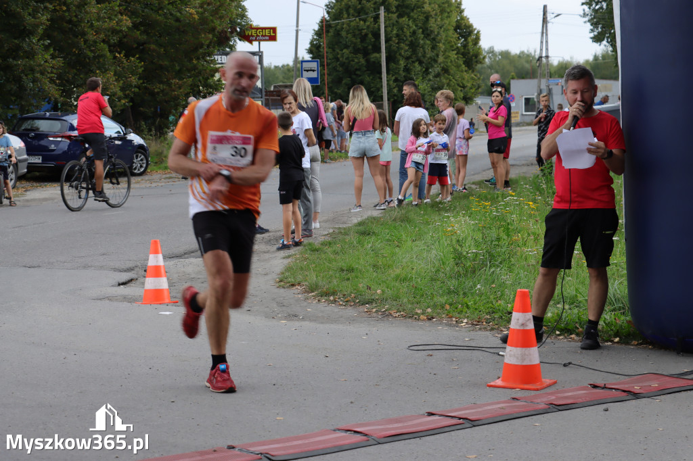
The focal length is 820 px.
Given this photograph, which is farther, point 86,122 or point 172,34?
point 172,34

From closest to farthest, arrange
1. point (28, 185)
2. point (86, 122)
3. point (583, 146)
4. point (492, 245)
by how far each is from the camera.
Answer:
1. point (583, 146)
2. point (492, 245)
3. point (86, 122)
4. point (28, 185)

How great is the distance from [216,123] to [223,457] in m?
2.01

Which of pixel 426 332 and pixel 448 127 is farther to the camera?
pixel 448 127

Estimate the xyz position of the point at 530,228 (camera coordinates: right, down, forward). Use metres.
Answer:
(2.27, -0.02, 10.09)

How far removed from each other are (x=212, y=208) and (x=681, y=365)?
10.8ft

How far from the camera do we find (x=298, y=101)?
1219cm

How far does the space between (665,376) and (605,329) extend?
1183mm

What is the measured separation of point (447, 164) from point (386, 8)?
5113cm

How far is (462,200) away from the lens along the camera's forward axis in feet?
45.3

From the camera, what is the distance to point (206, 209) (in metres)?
4.92

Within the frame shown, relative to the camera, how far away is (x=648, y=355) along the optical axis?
19.0ft

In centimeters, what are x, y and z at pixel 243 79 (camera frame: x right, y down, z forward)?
(-60, -88, 479)

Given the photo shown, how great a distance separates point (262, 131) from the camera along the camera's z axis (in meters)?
5.02

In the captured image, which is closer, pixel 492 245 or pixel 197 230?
pixel 197 230

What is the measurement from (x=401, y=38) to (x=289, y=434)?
59530 mm

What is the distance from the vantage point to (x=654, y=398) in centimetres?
476

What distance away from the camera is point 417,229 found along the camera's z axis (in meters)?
10.9

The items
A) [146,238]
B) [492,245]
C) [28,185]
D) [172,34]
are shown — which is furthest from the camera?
[172,34]

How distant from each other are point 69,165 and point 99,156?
525 mm

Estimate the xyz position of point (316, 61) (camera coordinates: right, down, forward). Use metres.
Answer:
(-1.19, -6.71, 32.41)

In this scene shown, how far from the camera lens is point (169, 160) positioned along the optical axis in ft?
16.5

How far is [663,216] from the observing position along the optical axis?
5688mm
